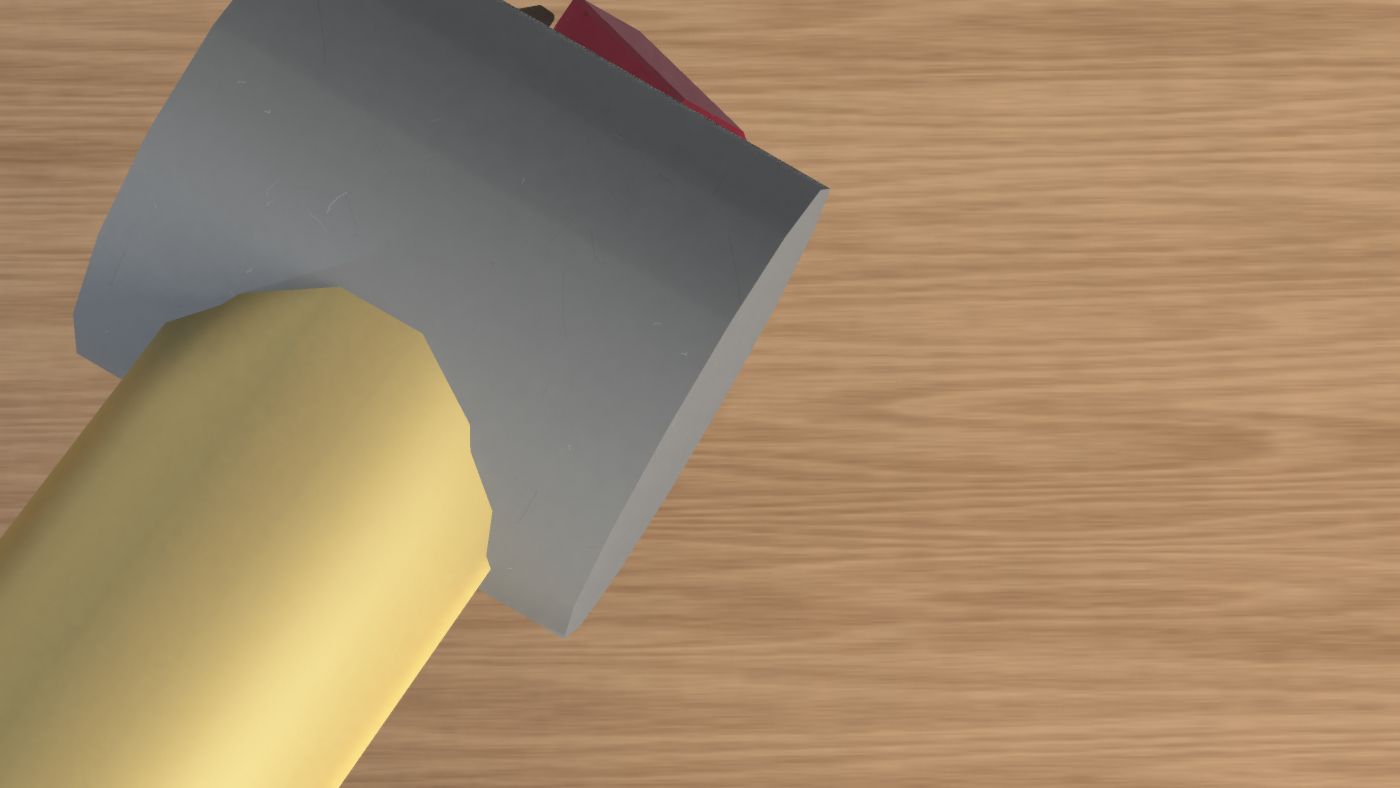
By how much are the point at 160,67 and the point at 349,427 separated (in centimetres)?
142.2

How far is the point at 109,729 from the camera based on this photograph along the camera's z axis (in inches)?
23.63

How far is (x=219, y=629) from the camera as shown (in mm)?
610

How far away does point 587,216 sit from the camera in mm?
635

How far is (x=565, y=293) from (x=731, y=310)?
26mm

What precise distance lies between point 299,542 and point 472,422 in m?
0.035

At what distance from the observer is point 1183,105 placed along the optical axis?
2.022m

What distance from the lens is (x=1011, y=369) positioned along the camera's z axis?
2003mm

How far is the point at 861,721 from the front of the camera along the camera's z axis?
6.489ft

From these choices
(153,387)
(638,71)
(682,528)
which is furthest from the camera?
(682,528)

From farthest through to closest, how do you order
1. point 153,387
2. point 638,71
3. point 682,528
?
1. point 682,528
2. point 638,71
3. point 153,387

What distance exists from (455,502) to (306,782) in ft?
0.163

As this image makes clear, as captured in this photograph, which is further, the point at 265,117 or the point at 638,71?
the point at 638,71

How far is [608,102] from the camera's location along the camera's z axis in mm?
652

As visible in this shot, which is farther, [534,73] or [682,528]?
[682,528]

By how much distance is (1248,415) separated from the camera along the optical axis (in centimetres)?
200.0

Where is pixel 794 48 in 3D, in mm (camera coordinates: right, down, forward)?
(47, -171, 2025)

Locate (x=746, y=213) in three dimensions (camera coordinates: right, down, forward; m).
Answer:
(0.007, -0.028, 0.642)

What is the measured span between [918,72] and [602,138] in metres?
1.391

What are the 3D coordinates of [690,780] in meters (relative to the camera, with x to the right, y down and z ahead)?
(-0.005, 0.187, 1.973)

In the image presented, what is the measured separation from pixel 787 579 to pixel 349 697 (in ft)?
4.483

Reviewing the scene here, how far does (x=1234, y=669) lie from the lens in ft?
6.504
